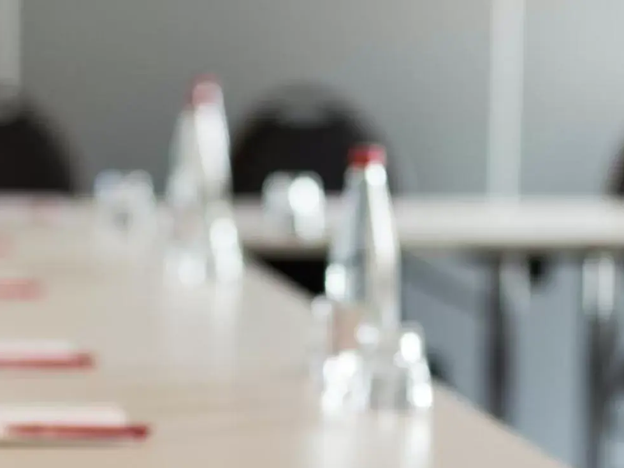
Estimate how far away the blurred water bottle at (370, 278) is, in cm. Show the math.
Endpoints: (362, 145), (377, 411)
Real span: about 31.1 cm
Span in pixels = sqrt((377 - 362)^2 + (411 - 145)^2) = 266 px
Focal length: about 2940 px
Distance = focal length * real span / span in pixels = 2940 * 31.1 / 266 = 343.7 cm
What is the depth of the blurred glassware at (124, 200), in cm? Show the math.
Endpoints: (93, 200), (156, 200)
Real span: about 13.7 cm
Span in pixels = 156 - 93 = 63 px
Distance = focal length * real span / span in pixels = 2940 * 13.7 / 63 = 639.3 cm
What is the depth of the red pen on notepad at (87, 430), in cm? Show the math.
Endpoints: (7, 430), (150, 430)
Real span: about 14.3 cm
Span in pixels = 150 - 7 = 143 px
Distance = focal length * real span / span in pixels = 2940 * 14.3 / 143 = 294.0 cm
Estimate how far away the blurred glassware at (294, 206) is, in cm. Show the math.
Endpoints: (307, 171), (307, 241)
Real span: about 16.9 cm
Span in pixels = 241 - 171 = 70 px
Distance = focal length * real span / span in pixels = 2940 * 16.9 / 70 = 709.8 cm
